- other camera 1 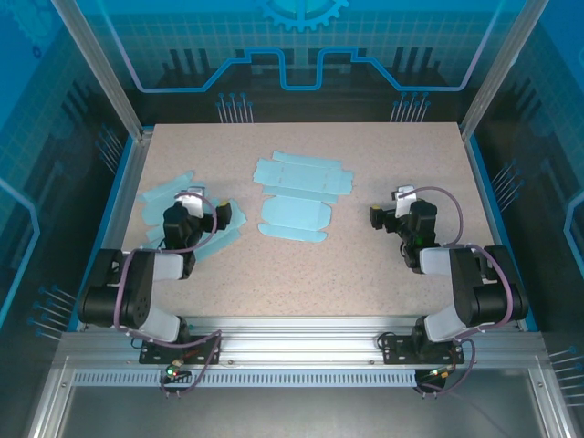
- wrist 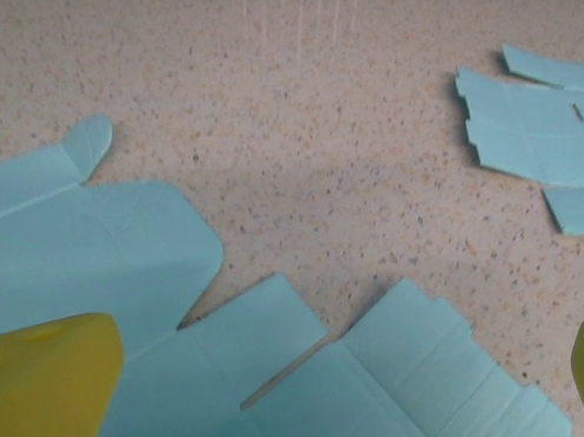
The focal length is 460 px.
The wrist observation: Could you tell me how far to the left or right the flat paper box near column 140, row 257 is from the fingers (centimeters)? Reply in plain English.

9.2cm to the left.

